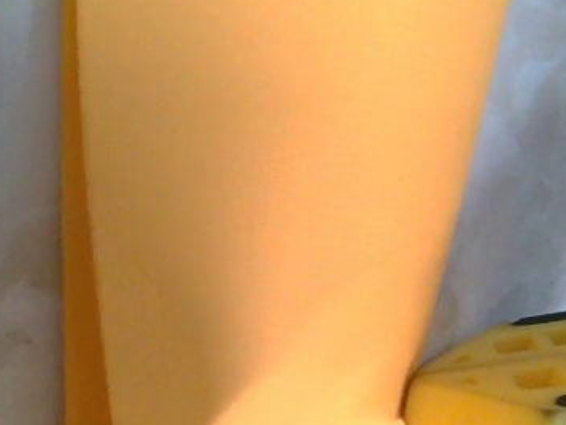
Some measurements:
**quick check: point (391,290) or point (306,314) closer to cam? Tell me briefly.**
Point (306,314), by the look of it.

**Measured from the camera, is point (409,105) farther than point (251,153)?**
yes

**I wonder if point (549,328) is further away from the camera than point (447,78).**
yes

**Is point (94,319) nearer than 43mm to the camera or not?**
no

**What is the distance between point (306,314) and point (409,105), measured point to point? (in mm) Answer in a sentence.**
It comes to 45mm.

